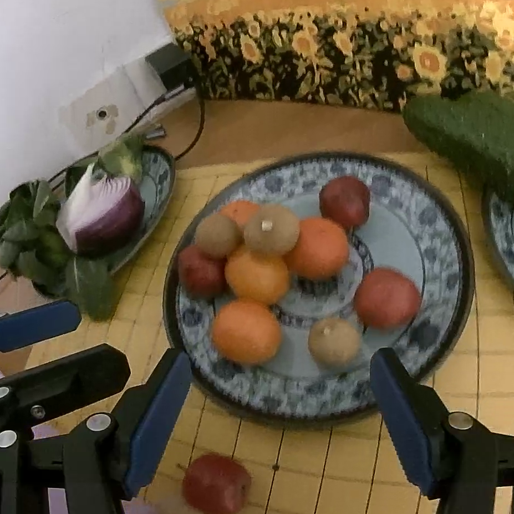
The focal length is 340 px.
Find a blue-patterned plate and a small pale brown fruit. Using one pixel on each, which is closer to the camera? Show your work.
Blue-patterned plate: at (412, 232), depth ≈ 18.8 cm
Small pale brown fruit: at (335, 342), depth ≈ 14.6 cm
Comparison: 14.6 < 18.8
Closer: small pale brown fruit
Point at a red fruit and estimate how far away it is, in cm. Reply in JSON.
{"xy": [214, 482], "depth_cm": 12.3}
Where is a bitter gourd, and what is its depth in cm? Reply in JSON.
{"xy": [504, 142], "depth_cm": 14.9}
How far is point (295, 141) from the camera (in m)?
0.28
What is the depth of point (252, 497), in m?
0.14
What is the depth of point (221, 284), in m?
0.18
